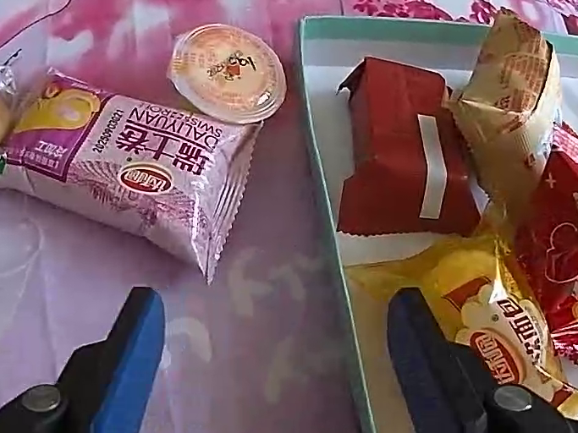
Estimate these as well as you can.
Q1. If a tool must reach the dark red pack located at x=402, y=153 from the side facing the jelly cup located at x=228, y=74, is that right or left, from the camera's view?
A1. left

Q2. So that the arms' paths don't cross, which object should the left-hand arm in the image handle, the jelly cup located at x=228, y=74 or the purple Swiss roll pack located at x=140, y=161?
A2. the purple Swiss roll pack

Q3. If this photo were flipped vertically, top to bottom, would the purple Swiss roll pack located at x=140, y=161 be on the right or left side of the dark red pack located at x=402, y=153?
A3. left

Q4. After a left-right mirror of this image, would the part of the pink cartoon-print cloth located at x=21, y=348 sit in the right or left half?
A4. right

